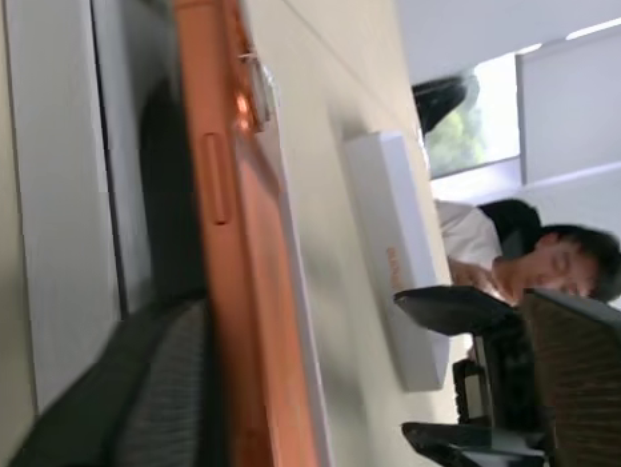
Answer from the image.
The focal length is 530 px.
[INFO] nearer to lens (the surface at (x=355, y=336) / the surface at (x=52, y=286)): The surface at (x=52, y=286).
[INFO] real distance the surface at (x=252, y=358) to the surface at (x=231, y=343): 0.2 inches.
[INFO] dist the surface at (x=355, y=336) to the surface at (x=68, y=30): 8.6 inches.
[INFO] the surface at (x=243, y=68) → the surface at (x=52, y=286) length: 2.3 inches.
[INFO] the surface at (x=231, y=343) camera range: 3.7 inches.
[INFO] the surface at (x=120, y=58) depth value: 4.5 inches.
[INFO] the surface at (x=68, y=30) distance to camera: 4.2 inches.
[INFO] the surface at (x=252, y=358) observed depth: 3.7 inches.
